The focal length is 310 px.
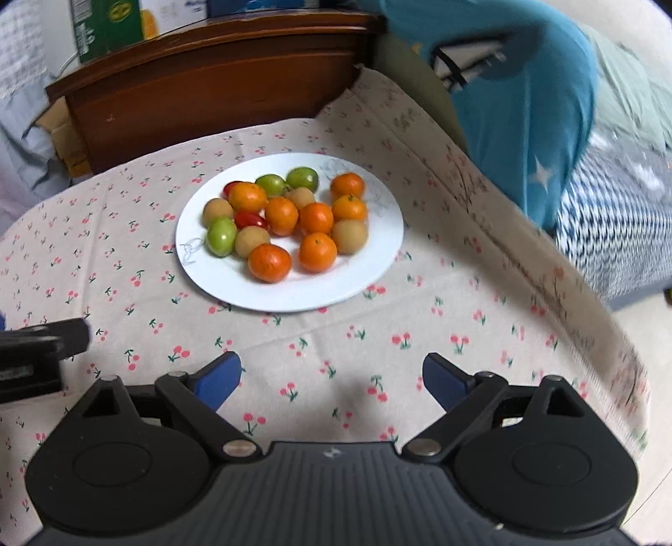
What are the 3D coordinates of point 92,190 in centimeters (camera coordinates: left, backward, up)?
(32.9, -31.9, 11.4)

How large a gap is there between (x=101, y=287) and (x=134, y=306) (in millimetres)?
51

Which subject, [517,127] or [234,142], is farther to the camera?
[234,142]

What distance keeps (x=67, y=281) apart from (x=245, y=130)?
0.981 ft

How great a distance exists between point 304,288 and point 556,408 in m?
0.18

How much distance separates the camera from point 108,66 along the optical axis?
0.850 feet

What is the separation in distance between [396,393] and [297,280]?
0.11 metres

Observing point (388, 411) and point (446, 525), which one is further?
point (388, 411)

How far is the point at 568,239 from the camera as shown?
0.24 meters

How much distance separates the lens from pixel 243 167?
1.046 ft

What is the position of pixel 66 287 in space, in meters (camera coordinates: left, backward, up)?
(0.270, -0.228, -0.012)

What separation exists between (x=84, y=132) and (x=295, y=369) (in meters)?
0.47

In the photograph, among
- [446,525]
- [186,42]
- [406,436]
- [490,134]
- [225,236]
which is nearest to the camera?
[446,525]

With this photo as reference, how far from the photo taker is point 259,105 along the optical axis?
1.295 feet

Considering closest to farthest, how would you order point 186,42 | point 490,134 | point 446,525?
point 446,525
point 490,134
point 186,42

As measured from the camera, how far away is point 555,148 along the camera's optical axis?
167mm

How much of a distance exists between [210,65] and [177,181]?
0.17 m

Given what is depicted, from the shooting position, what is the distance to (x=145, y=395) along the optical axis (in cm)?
7.7

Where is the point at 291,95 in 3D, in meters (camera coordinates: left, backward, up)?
(0.063, -0.393, 0.253)

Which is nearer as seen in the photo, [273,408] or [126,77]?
[273,408]

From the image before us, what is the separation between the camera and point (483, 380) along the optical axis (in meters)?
0.09

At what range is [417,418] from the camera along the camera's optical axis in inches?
6.98

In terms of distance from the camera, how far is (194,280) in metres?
0.22
